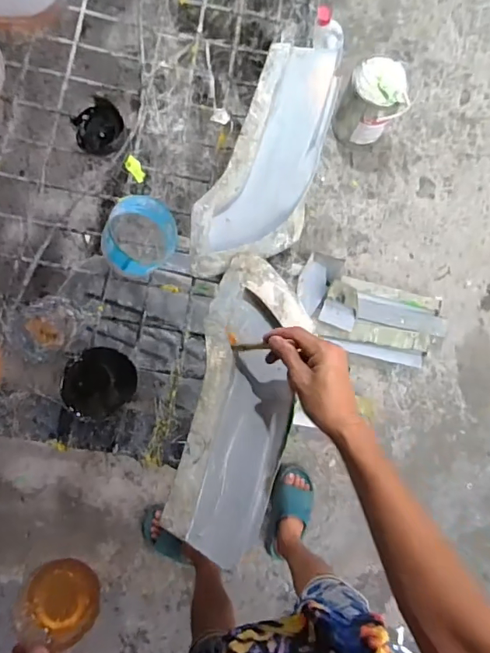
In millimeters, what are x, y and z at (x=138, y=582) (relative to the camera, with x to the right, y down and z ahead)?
(-314, 752, 1323)

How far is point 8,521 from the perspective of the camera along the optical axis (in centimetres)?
129.9

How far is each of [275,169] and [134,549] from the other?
1.164m

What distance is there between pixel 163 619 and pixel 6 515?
546 mm

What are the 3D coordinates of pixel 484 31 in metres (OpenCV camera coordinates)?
(0.831, -1.024, 1.695)

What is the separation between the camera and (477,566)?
4.612 ft

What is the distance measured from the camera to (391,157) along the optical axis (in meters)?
1.594

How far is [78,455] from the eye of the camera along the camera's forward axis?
1.347 meters

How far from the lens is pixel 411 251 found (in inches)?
60.79

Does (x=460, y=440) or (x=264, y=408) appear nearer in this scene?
(x=264, y=408)

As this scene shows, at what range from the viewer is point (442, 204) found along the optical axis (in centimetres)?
158.9

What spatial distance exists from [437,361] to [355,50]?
3.467 feet

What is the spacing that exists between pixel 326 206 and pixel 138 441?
1181 mm

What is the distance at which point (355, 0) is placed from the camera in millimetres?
1675

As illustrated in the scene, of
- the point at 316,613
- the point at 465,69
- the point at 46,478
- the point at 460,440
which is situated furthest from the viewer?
the point at 465,69

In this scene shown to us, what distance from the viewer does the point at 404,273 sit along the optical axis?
1.521 metres

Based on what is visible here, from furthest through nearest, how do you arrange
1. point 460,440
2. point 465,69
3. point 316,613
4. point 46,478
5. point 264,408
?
point 465,69 → point 460,440 → point 46,478 → point 316,613 → point 264,408

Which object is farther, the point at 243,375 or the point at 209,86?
the point at 209,86

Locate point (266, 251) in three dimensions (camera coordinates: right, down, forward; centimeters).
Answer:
(2.8, -9.9, 62.8)

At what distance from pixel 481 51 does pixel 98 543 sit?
2.042 m

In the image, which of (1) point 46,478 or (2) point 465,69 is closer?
(1) point 46,478

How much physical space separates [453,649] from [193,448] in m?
0.312

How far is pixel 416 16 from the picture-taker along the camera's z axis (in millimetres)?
1679
